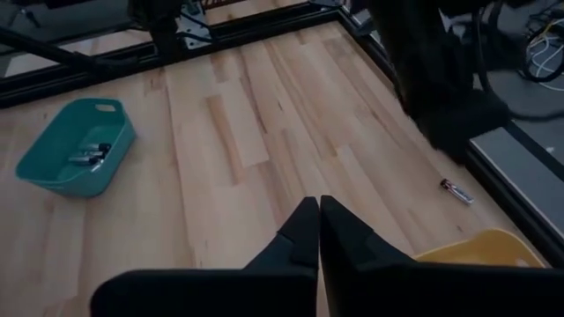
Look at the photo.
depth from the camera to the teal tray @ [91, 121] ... 18.7 in
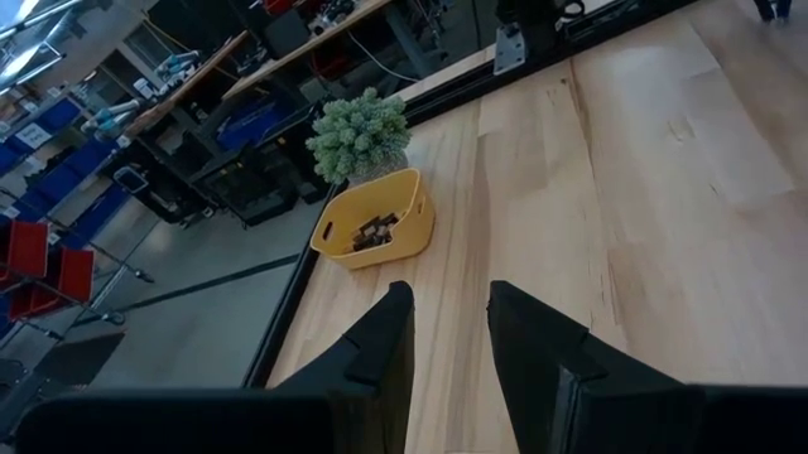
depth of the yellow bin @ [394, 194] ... 21.0 in
